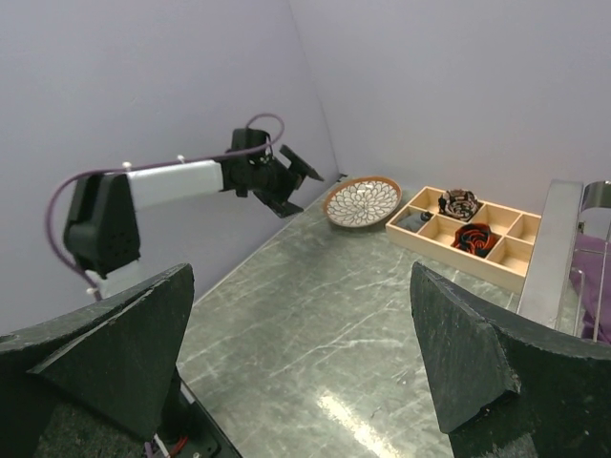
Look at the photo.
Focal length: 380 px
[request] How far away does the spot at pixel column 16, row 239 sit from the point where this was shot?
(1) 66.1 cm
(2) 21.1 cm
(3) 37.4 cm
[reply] 1
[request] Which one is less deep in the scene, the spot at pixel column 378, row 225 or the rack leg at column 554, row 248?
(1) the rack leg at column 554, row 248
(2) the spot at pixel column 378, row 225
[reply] 1
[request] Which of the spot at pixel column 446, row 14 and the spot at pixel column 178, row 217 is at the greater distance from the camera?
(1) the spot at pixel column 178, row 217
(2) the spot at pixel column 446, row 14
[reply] 1
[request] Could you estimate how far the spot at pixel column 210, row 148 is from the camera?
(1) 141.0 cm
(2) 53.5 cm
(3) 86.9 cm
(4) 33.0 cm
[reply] 3
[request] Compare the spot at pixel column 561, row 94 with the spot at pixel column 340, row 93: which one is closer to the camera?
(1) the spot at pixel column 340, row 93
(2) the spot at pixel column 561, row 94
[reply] 2
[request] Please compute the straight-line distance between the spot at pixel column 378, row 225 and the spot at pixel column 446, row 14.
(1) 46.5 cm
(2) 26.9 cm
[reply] 1
